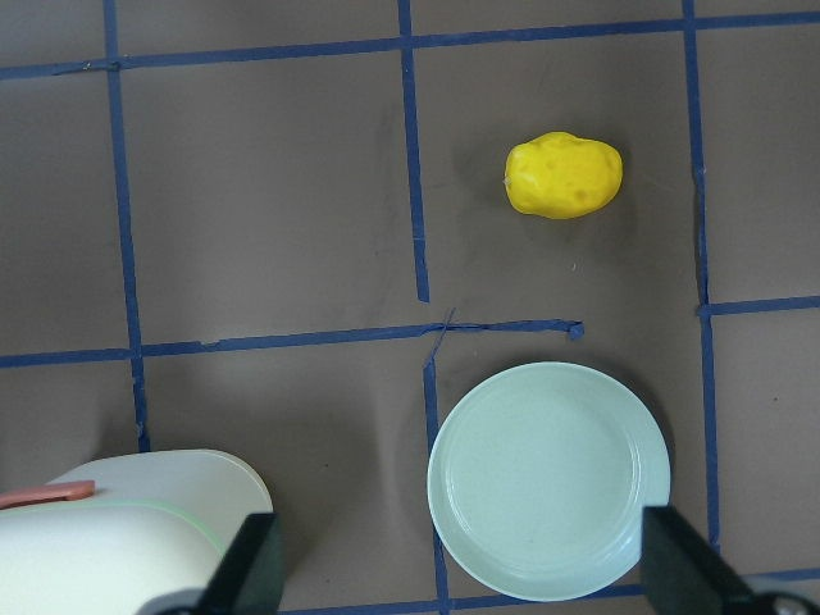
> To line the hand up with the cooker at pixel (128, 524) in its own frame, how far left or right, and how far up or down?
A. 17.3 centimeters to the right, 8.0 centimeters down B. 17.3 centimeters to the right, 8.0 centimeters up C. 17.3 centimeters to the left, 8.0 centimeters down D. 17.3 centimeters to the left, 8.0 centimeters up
C. 17.3 centimeters to the left, 8.0 centimeters down
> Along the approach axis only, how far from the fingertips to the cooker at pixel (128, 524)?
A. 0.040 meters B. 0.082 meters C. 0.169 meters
C. 0.169 meters
